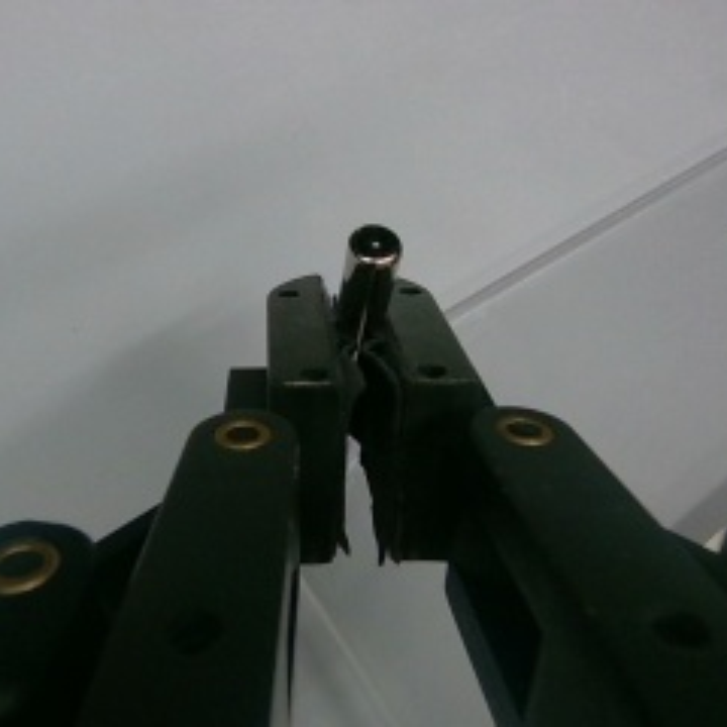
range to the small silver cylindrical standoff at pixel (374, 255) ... 4 inches.
